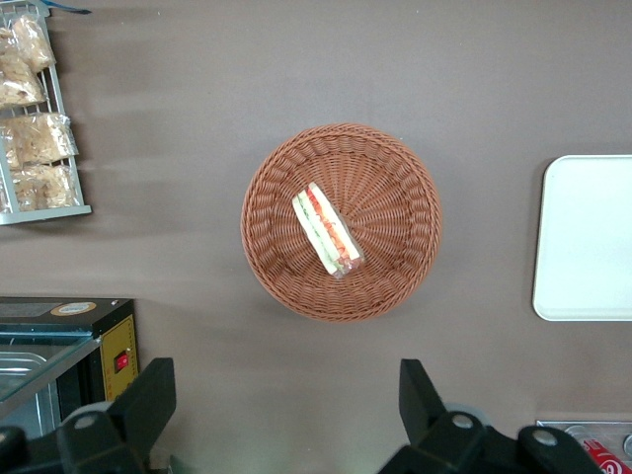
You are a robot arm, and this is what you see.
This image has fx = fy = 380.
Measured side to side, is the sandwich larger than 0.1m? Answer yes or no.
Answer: No.
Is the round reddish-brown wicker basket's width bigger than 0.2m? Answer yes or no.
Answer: Yes.
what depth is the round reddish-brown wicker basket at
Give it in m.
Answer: In camera coordinates, the round reddish-brown wicker basket has a depth of 0.571m.
